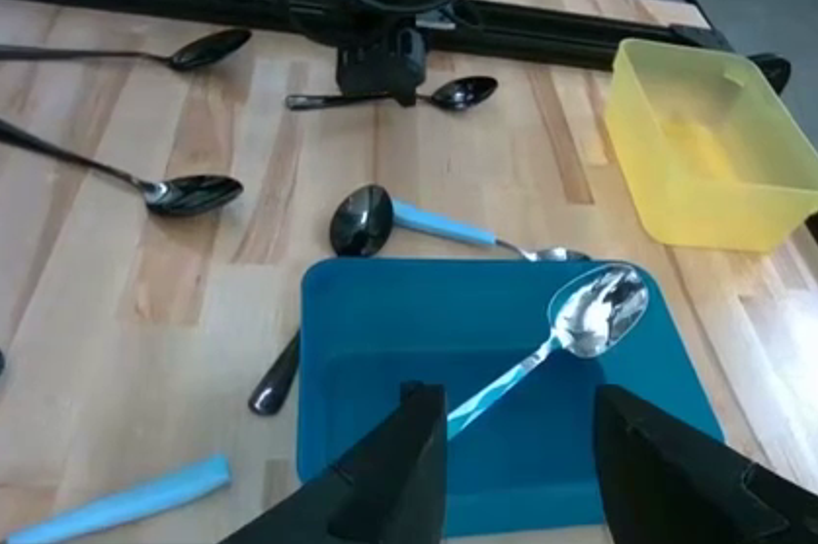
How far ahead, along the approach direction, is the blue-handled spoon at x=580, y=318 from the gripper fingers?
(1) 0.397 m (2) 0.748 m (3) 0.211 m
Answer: (3) 0.211 m
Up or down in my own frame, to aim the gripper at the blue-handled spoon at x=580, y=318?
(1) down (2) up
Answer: (1) down
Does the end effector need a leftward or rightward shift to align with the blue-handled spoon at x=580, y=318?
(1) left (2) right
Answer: (2) right
